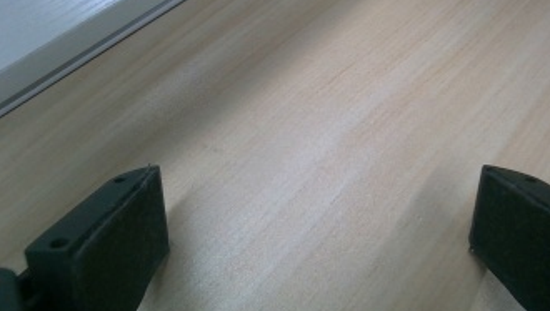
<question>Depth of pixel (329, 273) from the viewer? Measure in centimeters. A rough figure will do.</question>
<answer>10 centimeters.</answer>
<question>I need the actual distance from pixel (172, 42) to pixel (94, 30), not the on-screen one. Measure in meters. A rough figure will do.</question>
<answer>0.03 meters.</answer>
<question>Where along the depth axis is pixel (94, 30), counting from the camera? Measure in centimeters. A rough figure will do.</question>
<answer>12 centimeters.</answer>
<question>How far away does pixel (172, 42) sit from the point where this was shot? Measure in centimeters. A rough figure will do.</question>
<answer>14 centimeters.</answer>
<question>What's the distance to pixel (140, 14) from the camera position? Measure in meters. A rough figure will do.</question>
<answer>0.14 meters.</answer>
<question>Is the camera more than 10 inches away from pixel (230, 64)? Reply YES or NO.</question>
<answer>NO.</answer>
